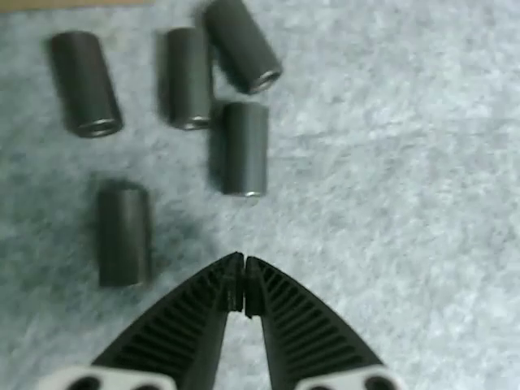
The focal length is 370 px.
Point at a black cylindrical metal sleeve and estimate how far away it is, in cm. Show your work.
Pixel: (76, 53)
Opposite edges: (60, 91), (108, 76)
Size in pixels = sqrt((108 - 60)^2 + (91 - 76)^2) = 50 px
Physical size ≈ 1.7 cm
Distance from the camera = focal length * physical size / size in pixels = 370 * 1.7 / 50 = 12.6 cm
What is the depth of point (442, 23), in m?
0.162
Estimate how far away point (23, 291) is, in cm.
13.4
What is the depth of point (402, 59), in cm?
15.8
